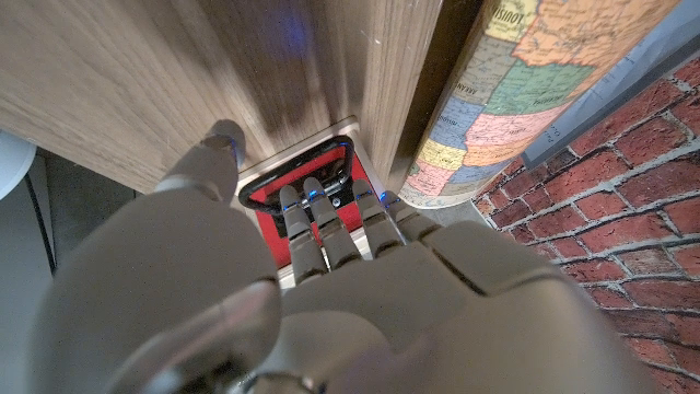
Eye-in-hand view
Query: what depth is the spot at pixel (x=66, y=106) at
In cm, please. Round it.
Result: 13
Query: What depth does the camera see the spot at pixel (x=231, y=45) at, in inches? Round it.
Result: 6
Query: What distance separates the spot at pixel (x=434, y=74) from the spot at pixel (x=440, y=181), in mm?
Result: 124
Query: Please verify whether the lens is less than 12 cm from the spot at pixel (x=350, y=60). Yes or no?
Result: no
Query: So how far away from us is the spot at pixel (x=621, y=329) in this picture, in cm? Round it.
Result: 66
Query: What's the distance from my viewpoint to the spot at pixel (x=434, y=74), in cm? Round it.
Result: 26
